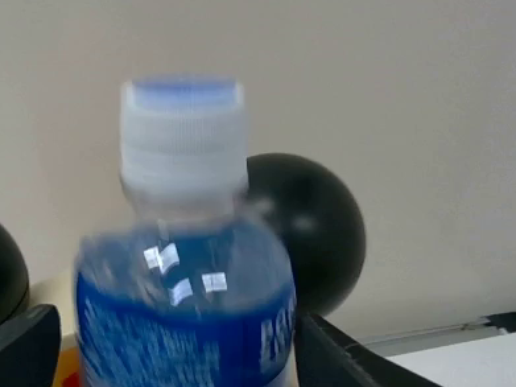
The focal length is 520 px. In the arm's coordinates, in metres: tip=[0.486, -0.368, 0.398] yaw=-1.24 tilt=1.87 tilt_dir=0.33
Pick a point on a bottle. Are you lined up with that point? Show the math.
Bottle: pixel (185, 295)
Spot straight below the gripper: (174, 324)
Error right in the image ≈ 0.005 m
Error up in the image ≈ -0.021 m (as if seen from straight overhead; perspective puts the point's pixel above the landing spot)
Image right, in the arm's axes = (cos(yaw), sin(yaw)) = (cos(-1.24), sin(-1.24)) = (0.325, -0.946)
Image up, in the arm's axes = (-sin(yaw), cos(yaw)) = (0.946, 0.325)
Move = error right · image right + error up · image up = 0.005 · (0.325, -0.946) + (-0.021) · (0.946, 0.325) = (-0.018, -0.012) m
New position = tip + move = (0.486, -0.368) + (-0.018, -0.012) = (0.468, -0.380) m
Length of the move = √((-0.018)² + (-0.012)²) = 0.022 m
Lined up (within 0.02 m)? 0.022 ≥ 0.02, so no
